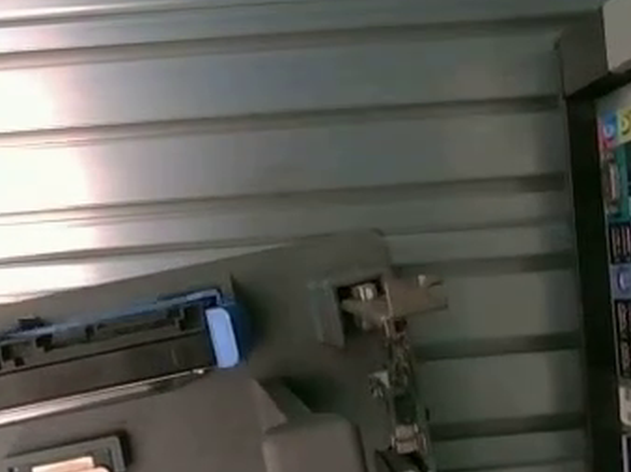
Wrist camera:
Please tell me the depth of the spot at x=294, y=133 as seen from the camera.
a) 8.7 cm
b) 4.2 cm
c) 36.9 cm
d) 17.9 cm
c
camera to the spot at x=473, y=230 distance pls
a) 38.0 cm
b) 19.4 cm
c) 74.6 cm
a
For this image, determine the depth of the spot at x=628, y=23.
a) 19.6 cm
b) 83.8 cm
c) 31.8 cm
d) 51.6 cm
c
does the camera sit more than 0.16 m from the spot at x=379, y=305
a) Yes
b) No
a
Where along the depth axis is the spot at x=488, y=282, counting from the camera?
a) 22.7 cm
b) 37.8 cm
b
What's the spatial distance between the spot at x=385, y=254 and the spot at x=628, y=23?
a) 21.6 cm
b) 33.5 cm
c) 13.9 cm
c
